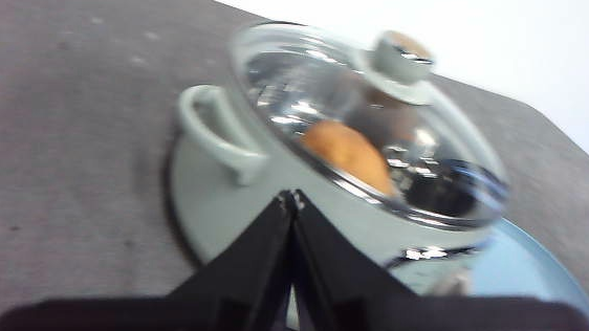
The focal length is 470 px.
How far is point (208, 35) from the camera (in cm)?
68.8
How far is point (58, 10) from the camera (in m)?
0.562
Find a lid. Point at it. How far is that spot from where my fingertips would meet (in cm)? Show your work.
Where the fingertips would meet: pixel (290, 205), depth ≈ 13.3 cm
Lid: pixel (446, 169), depth ≈ 42.4 cm
Forward = object depth - fingertip depth = 42.4 - 13.3 = 29.1 cm
Right of the fingertips ≈ 13.9 cm
Down from the fingertips ≈ 2.6 cm
Total distance = √(forward² + right² + down²) = √(29.1² + 13.9² + 2.6²) = 32.4 cm
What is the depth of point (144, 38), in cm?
59.8
